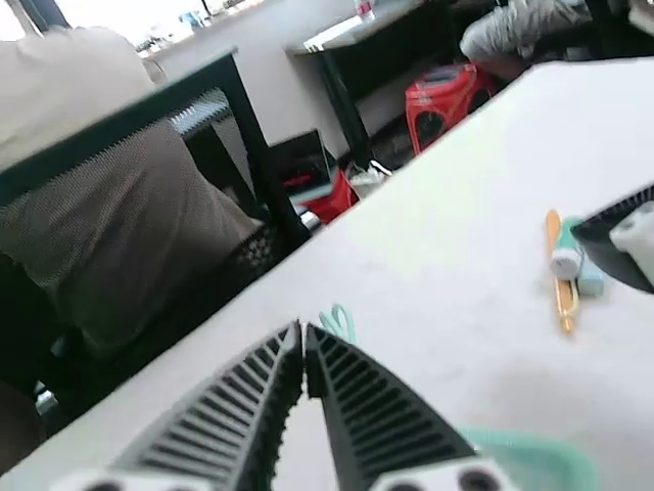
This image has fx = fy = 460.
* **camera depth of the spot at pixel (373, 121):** 269 centimetres.
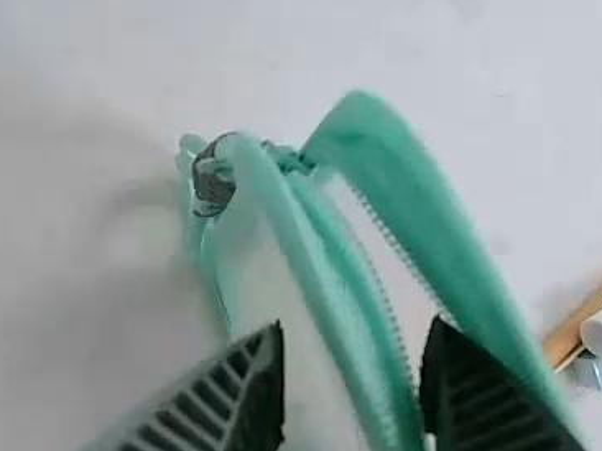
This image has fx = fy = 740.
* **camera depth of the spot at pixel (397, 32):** 36 centimetres.
